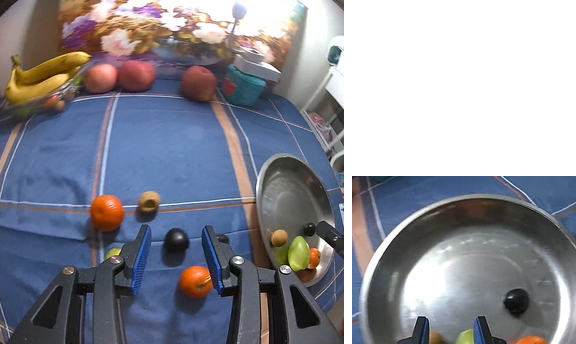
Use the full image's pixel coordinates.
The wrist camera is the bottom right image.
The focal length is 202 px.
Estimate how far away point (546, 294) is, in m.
0.190
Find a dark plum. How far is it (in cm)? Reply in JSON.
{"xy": [516, 301], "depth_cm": 17.6}
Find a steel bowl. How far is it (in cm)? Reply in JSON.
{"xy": [418, 229], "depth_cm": 22.9}
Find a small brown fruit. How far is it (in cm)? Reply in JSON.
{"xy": [436, 342], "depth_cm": 17.9}
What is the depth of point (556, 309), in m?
0.180
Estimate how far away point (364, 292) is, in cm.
19.3
